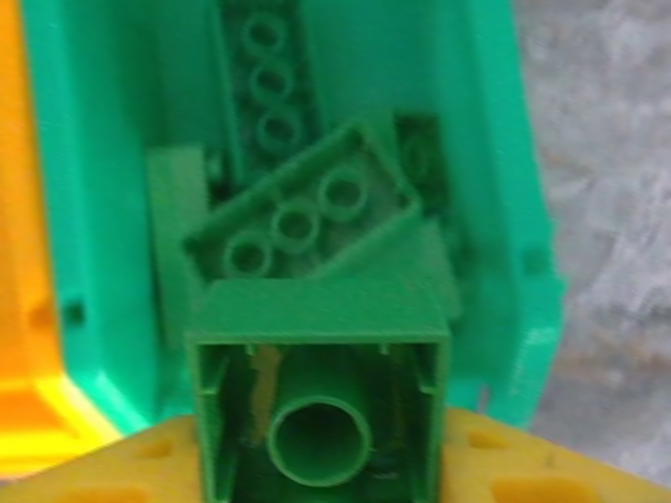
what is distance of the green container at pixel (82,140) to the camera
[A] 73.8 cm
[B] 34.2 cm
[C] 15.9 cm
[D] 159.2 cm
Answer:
[C] 15.9 cm
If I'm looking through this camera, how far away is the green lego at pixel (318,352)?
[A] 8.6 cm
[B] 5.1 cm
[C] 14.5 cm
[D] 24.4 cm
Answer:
[A] 8.6 cm
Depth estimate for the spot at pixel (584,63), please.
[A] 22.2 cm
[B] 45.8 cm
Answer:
[A] 22.2 cm
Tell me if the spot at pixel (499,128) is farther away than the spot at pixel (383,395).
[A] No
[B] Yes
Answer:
[B] Yes
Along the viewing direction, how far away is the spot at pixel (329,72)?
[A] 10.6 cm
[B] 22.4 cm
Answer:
[B] 22.4 cm
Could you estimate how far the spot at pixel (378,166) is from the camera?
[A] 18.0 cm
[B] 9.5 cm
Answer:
[A] 18.0 cm
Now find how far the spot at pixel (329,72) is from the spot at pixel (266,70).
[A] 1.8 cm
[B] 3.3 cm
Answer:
[B] 3.3 cm
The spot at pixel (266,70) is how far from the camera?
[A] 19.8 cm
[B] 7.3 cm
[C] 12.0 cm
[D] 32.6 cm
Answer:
[A] 19.8 cm
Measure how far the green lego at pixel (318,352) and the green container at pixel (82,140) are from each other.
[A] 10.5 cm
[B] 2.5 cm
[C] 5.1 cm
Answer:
[A] 10.5 cm
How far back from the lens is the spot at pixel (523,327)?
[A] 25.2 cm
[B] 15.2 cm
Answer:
[B] 15.2 cm
